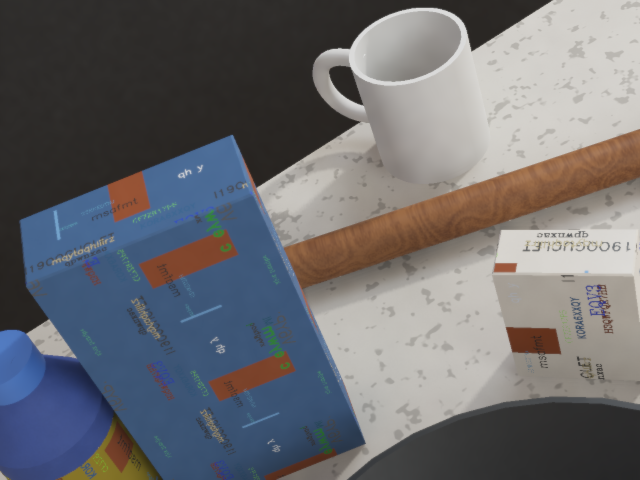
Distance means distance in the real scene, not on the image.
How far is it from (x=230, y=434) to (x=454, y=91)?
0.749 ft

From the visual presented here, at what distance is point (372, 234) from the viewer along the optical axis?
616mm

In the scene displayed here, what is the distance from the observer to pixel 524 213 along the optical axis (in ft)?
2.02

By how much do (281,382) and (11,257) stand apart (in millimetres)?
526

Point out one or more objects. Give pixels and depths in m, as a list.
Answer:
- mug (419,111): 0.625 m

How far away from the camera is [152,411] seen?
50.0 cm

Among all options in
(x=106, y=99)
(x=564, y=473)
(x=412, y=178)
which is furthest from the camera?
(x=106, y=99)

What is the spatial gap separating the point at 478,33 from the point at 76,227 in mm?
732

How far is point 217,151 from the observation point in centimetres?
45.6

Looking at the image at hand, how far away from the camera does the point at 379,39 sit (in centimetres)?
66.2

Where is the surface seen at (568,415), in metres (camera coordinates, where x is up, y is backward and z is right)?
(-0.075, -0.489, 0.106)

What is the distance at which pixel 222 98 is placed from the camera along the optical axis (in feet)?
3.27

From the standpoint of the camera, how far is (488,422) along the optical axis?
0.50 metres

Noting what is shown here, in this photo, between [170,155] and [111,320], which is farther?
[170,155]

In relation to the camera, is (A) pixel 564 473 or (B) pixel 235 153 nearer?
(B) pixel 235 153

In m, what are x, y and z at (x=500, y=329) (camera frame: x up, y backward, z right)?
(-0.045, -0.580, 0.091)

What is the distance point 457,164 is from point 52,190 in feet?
1.40

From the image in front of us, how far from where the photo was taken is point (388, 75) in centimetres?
68.0
